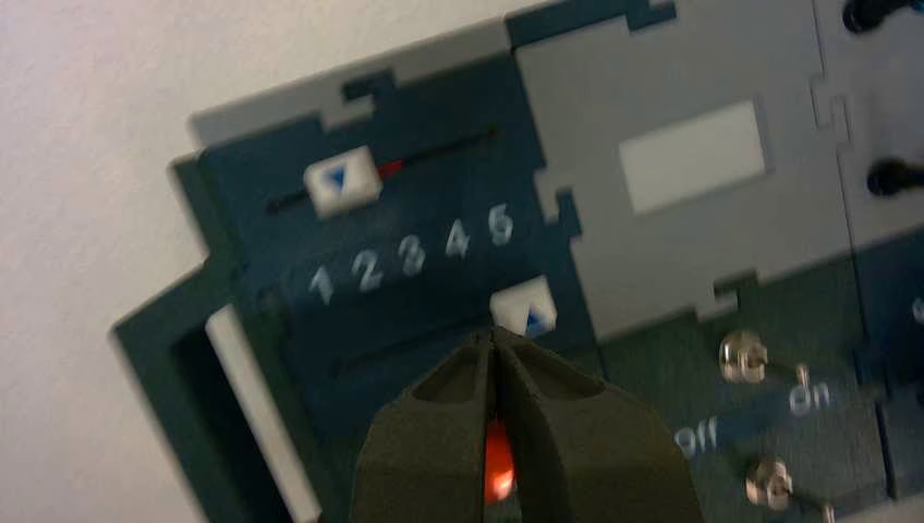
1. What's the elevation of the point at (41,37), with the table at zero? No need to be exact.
0 centimeters
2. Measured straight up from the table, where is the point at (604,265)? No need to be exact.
9 centimeters
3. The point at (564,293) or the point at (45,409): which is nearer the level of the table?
The point at (45,409)
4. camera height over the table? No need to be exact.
24 centimeters
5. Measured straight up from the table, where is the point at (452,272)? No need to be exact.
9 centimeters
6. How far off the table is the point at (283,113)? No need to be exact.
9 centimeters
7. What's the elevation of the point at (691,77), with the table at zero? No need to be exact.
9 centimeters
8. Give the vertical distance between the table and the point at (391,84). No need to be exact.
9 centimeters
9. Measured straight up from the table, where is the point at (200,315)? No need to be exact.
9 centimeters
